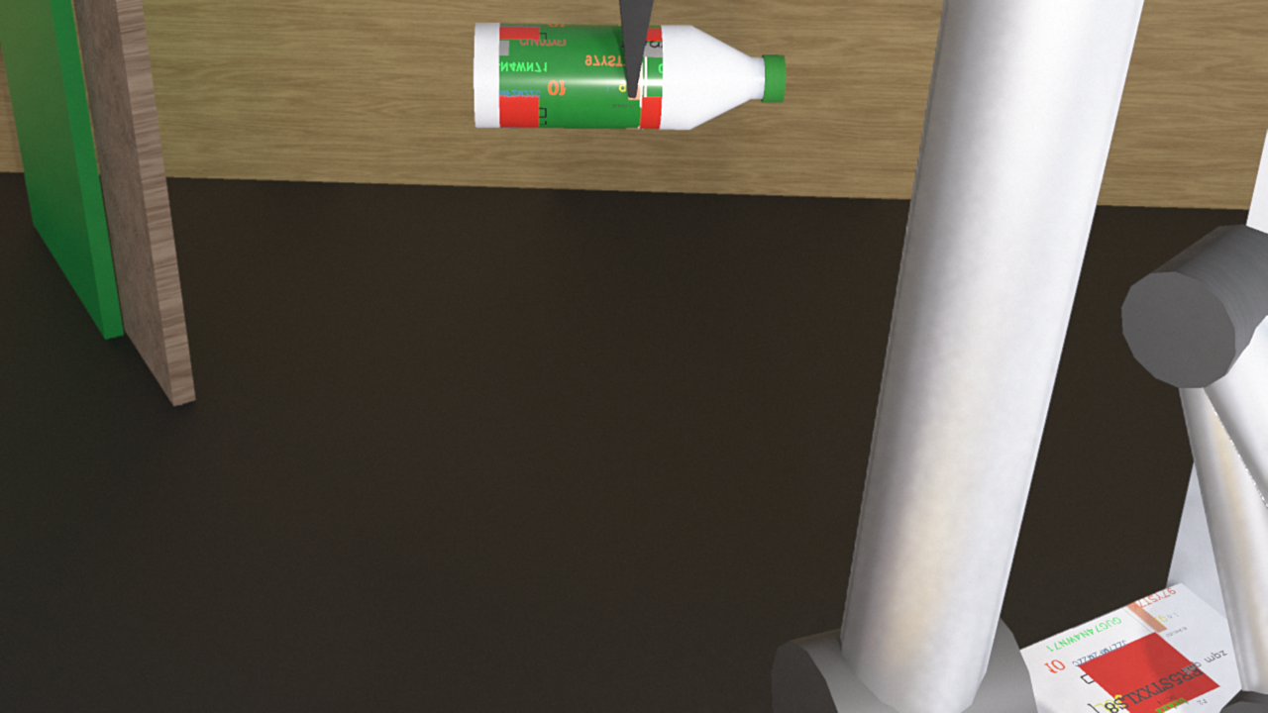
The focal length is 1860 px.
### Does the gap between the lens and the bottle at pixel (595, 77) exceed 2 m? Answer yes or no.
no

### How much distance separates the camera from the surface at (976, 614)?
0.9 m

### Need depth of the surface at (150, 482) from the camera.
3.0 m

